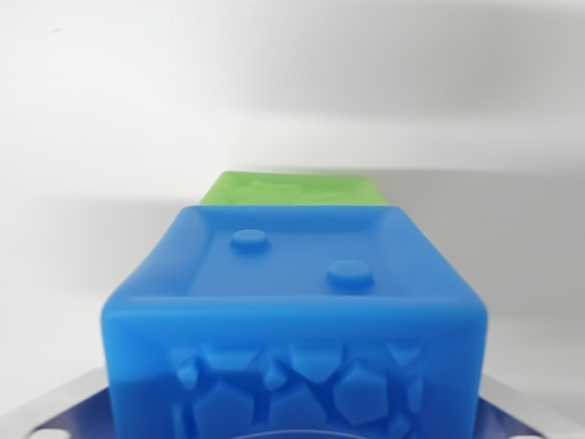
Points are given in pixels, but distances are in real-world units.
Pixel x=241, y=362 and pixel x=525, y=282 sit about 6 inches from each other.
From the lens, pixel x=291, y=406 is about 3 inches away.
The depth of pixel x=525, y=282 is 7 inches.
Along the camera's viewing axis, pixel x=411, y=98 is 6 inches out.
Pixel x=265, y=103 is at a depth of 6 inches.
